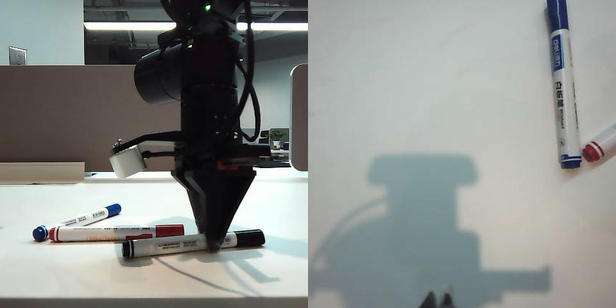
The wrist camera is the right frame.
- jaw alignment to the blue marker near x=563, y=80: Right by 8.2 cm, up by 1.7 cm
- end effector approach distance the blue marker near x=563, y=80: 20.6 cm
